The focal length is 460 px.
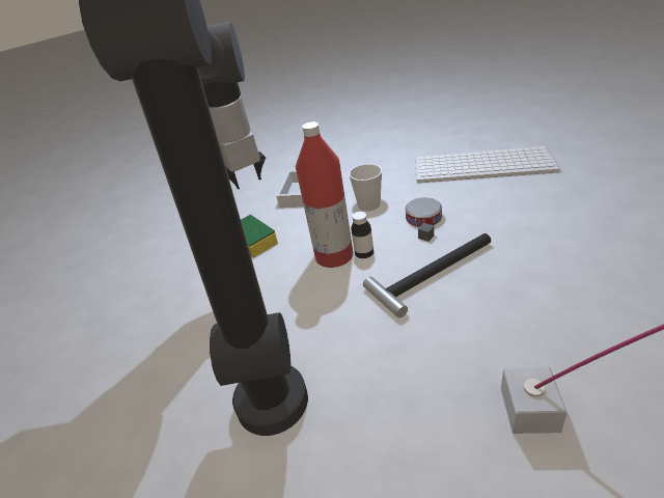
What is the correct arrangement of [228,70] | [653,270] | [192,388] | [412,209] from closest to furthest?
[228,70] → [192,388] → [653,270] → [412,209]

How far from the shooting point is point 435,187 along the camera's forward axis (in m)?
1.206

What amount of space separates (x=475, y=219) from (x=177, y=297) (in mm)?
698

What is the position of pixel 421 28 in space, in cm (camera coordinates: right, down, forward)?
(49.6, -121.8, 253.0)

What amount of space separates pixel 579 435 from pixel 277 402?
17.06 inches

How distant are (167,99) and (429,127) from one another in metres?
1.171

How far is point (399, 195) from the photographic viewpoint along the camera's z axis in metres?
1.199

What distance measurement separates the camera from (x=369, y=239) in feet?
3.251

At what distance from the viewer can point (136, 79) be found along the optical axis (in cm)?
46.8

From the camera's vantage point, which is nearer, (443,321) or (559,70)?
(443,321)

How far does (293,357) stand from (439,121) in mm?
1030

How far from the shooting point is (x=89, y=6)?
42.6cm

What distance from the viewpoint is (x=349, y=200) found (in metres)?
1.216

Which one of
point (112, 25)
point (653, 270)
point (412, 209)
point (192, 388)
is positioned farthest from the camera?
point (412, 209)

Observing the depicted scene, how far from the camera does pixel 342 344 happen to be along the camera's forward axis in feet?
2.717

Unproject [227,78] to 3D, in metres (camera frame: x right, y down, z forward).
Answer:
(-0.167, -0.274, 0.735)

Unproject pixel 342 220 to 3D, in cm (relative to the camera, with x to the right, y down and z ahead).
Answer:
(2.3, -5.9, 94.9)

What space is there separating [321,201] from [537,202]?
1.773 ft

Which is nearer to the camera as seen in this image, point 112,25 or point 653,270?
point 112,25

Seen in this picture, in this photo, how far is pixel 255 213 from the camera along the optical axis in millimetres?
1236

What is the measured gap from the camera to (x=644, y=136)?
1.254 metres

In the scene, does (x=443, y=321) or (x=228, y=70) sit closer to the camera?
(x=228, y=70)

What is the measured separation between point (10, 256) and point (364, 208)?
3.172 ft
